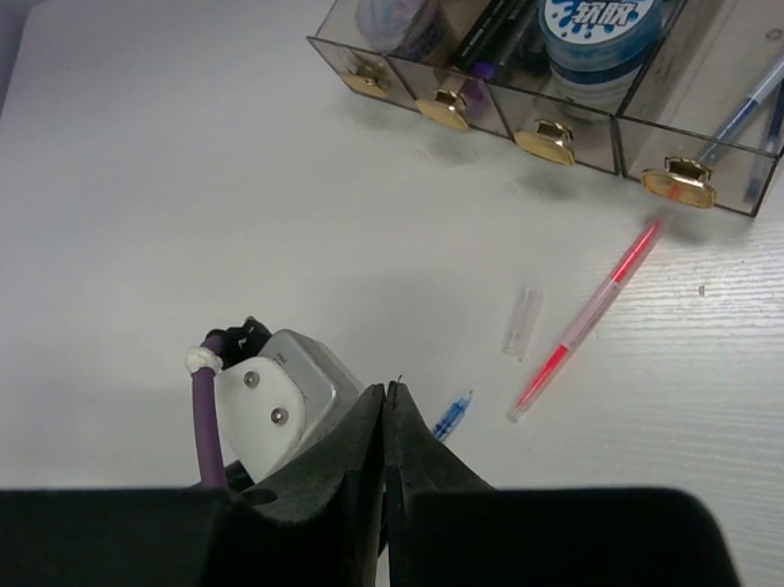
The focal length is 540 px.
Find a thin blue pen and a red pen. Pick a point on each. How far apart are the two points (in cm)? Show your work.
Thin blue pen: pixel (775, 81), depth: about 29.9 cm
Red pen: pixel (610, 289), depth: about 31.4 cm
Offset in the image plane: about 14.7 cm
Depth offset = 31.4 - 29.9 = 1.5 cm
Total distance = sqrt(offset in the image plane^2 + depth offset^2) = sqrt(14.7^2 + 1.5^2) = 14.8 cm
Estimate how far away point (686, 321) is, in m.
0.298
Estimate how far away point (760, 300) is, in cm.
28.5
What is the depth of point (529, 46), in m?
0.366
